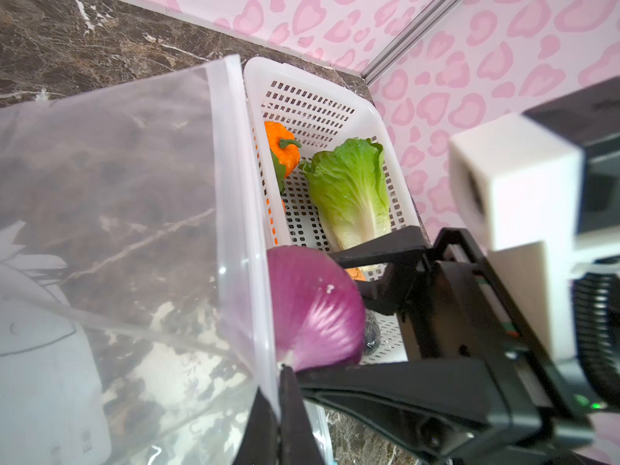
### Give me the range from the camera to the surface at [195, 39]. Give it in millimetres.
About 378 millimetres.

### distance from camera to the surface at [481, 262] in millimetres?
About 147 millimetres.

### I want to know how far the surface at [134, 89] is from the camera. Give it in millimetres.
About 287 millimetres.

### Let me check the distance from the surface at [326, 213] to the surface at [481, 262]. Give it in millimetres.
About 237 millimetres.

